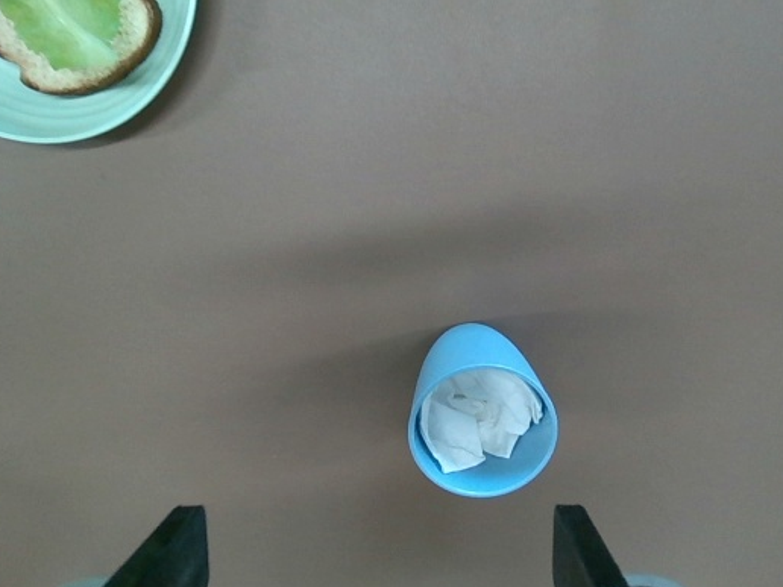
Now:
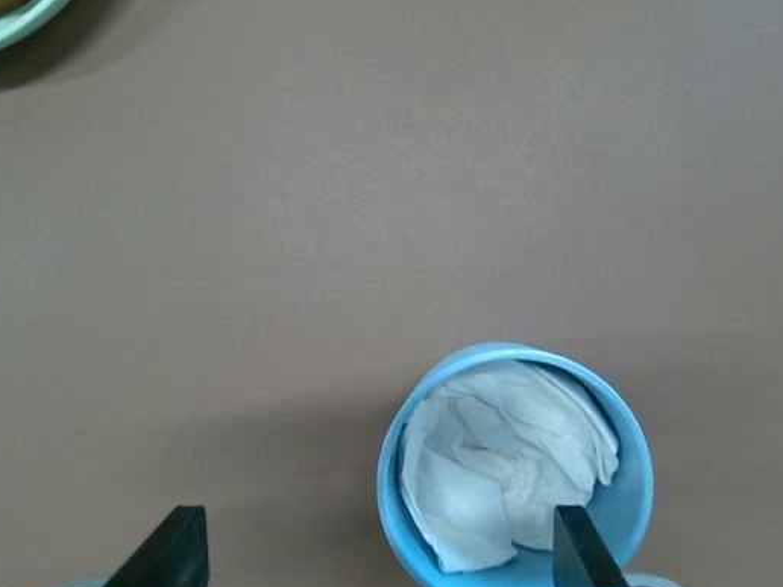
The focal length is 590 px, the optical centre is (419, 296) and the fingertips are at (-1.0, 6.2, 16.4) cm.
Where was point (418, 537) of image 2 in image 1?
[428, 453]
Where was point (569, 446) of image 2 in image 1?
[517, 400]
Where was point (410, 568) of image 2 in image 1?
[422, 469]
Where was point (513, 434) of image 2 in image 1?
[484, 391]
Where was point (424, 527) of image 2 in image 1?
[432, 448]
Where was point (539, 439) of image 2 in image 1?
[500, 395]
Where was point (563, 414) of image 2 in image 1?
[514, 385]
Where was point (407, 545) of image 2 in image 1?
[422, 457]
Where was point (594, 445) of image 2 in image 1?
[530, 403]
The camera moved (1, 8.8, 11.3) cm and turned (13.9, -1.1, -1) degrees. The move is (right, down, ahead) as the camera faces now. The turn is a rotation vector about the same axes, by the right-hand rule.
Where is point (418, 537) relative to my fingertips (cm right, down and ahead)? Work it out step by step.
Match in image 1: (428, 453)
Lens distortion: small
With the camera's turn undone = (428, 453) rotated by (-13.9, 1.1, 1) degrees = (437, 621)
Parallax in y = 621 − 537 = 84 px
Pixels from centre = 621 − 296 = 325 px
Depth = (focal length × move down − pixels from centre × move ahead) / parallax = (590 × 8.8 − 325 × 11.3) / 84 = (5192 − 3672.5) / 84 = 1519.5 / 84 = 18.1 cm
Right of the camera = (x − centre x) × depth / focal length = (418 − 419) × 18.1 / 590 = 0.0 cm
Down from the camera = (y − centre y) × depth / focal length = (537 − 296) × 18.1 / 590 = 7.4 cm
Offset = (right, down, depth) − fingertips = (0.0, 7.4, 18.1) − (-1.0, 6.2, 16.4) = (1.0, 1.2, 1.7) cm
If I closed now, would that point be between the fingertips? no
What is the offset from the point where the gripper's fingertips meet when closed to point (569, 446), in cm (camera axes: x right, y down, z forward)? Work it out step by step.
Match in image 1: (517, 400)
Lens distortion: small
With the camera's turn undone = (517, 400) rotated by (-13.9, 1.1, 1) degrees = (534, 560)
Parallax in y = 560 − 446 = 114 px
Pixels from centre = 560 − 296 = 264 px
Depth = (focal length × move down − pixels from centre × move ahead) / parallax = (590 × 8.8 − 264 × 11.3) / 114 = (5192 − 2983.2) / 114 = 2208.8 / 114 = 19.4 cm
Right of the camera = (x − centre x) × depth / focal length = (569 − 419) × 19.4 / 590 = 4.9 cm
Down from the camera = (y − centre y) × depth / focal length = (446 − 296) × 19.4 / 590 = 4.9 cm
Offset = (right, down, depth) − fingertips = (4.9, 4.9, 19.4) − (-1.0, 6.2, 16.4) = (5.9, -1.3, 3.0) cm
If I closed now, would that point be between the fingertips? no
